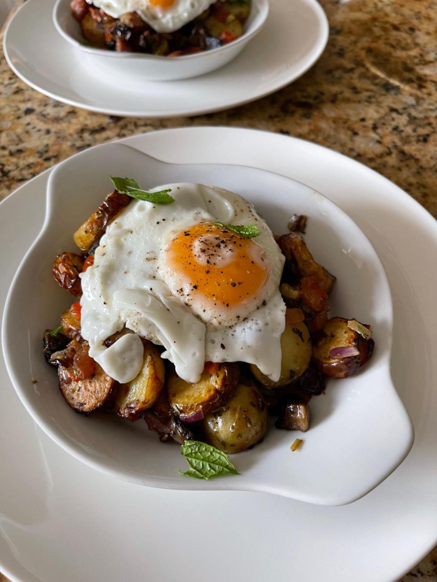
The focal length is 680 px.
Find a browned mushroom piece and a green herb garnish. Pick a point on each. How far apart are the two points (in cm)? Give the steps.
Browned mushroom piece: pixel (68, 271), depth ≈ 32.4 cm
Green herb garnish: pixel (141, 193), depth ≈ 32.5 cm
Difference in the image plane ≈ 5.1 cm
Depth difference = 32.5 - 32.4 = 0.1 cm
Straight-line distance = √(difference in the image plane² + depth difference²) = √(5.1² + 0.1²) = 5.1 cm
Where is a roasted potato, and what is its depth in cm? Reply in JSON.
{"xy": [142, 385], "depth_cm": 29.3}
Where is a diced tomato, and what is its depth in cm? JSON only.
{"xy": [313, 292], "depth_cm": 31.0}
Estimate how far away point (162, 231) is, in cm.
32.9
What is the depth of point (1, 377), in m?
0.316
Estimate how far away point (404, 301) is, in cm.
32.4
